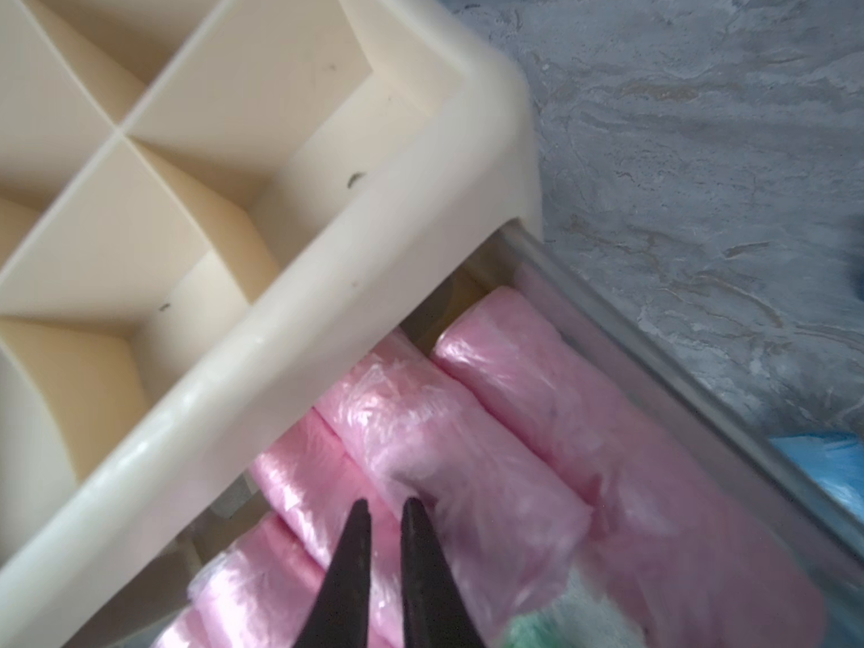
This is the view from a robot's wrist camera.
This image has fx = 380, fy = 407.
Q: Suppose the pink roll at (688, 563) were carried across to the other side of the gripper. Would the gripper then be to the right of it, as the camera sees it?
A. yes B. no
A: A. yes
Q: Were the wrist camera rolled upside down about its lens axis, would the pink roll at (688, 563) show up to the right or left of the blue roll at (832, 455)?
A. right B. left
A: A. right
